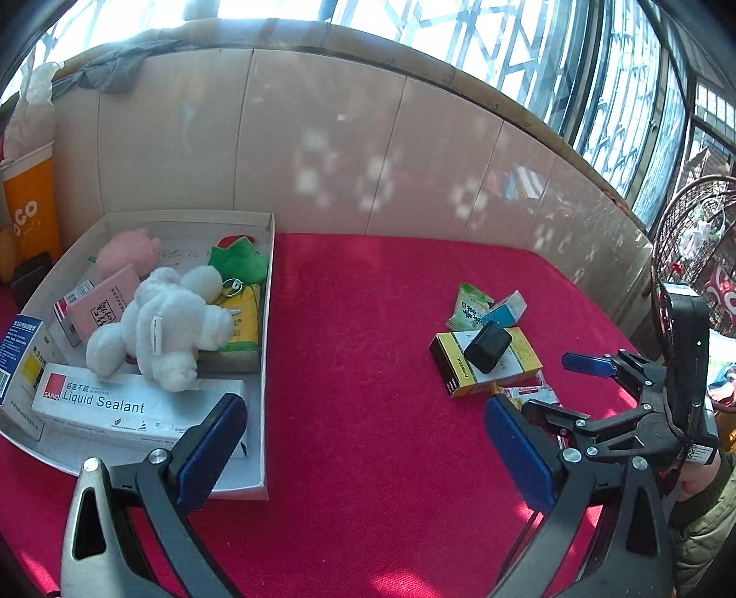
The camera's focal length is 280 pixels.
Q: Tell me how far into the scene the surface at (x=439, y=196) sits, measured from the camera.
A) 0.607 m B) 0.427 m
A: B
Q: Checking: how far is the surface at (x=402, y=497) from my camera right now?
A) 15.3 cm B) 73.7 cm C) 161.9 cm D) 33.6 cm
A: A
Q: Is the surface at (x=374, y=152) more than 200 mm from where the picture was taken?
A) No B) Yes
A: B
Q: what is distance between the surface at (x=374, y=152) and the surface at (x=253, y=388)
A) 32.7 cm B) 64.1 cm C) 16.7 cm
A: A
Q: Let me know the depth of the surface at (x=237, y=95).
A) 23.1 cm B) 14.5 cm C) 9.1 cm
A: A
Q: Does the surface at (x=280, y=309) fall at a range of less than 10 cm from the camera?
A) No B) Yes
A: A
